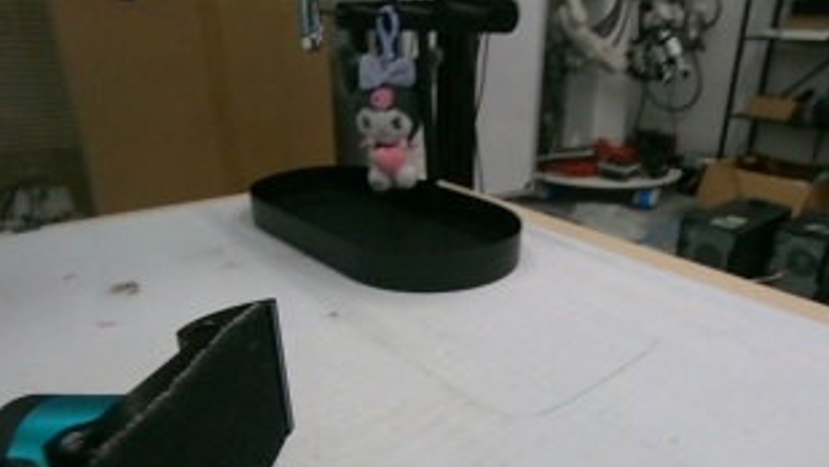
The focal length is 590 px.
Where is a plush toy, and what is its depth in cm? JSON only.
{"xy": [384, 103], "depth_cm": 51.3}
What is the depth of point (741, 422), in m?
0.29
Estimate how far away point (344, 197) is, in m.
0.62
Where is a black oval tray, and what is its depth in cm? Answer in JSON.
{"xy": [425, 237], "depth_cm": 51.9}
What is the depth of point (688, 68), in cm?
290.3
